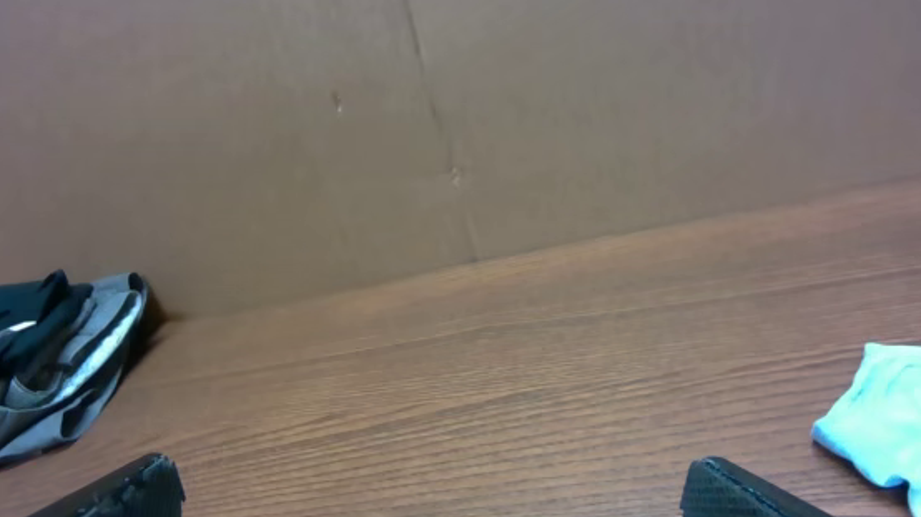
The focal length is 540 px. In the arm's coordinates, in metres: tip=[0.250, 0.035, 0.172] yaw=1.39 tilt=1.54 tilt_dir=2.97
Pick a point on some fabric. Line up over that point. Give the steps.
Fabric: at (891, 428)
Spot straight below the gripper: below the image
Gap right in the image ≈ 0.193 m
Gap up in the image ≈ 0.142 m
Image right, in the arm's axes = (cos(yaw), sin(yaw)) = (cos(1.39), sin(1.39)) = (0.180, 0.984)
Image up, in the arm's axes = (-sin(yaw), cos(yaw)) = (-0.984, 0.180)
Move = gap right × image right + gap up × image up = 0.193 × (0.180, 0.984) + 0.142 × (-0.984, 0.180) = (-0.105, 0.215) m
Goal = tip + move = (0.250, 0.035) + (-0.105, 0.215) = (0.145, 0.250) m
Length of the move = √((-0.105)² + 0.215²) = 0.239 m
Lined up already (within 0.02 m)? 0.239 ≥ 0.02, so no
